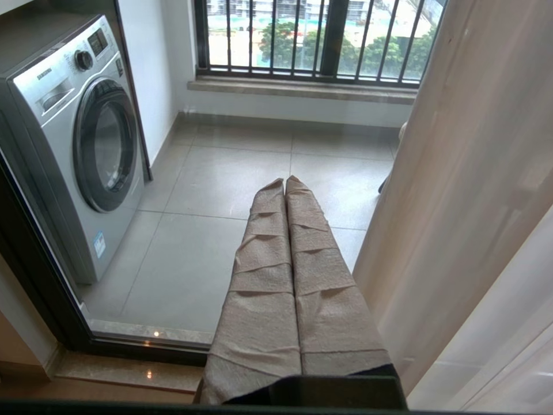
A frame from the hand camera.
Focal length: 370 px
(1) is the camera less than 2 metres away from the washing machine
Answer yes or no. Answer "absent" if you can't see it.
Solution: Yes
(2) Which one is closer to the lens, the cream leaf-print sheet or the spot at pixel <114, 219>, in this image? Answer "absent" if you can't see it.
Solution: absent
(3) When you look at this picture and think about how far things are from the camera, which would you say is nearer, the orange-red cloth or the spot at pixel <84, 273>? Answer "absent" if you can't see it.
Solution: absent
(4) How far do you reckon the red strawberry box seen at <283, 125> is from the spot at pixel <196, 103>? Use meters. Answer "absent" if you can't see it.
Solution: absent
